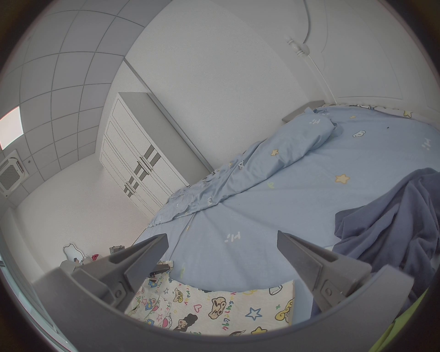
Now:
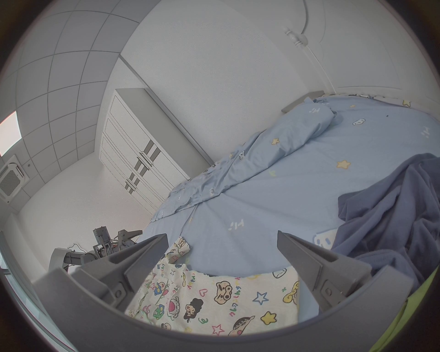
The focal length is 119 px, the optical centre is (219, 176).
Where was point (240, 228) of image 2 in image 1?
[236, 240]
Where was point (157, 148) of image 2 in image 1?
[157, 153]
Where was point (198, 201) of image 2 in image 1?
[196, 209]
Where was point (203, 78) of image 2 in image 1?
[206, 86]
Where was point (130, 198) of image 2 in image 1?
[129, 202]
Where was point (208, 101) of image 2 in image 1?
[209, 108]
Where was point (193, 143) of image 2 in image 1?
[194, 150]
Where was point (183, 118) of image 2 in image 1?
[184, 124]
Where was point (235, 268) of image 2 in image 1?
[229, 280]
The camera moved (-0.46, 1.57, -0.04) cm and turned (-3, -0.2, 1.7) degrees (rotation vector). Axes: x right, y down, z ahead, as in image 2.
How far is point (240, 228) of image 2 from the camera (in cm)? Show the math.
Same point in image 1: (236, 240)
Lens distortion: too large to triangulate
Depth ≈ 30.3 cm
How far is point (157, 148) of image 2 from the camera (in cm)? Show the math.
Same point in image 1: (157, 153)
Lens distortion: too large to triangulate
Depth ≈ 125.3 cm
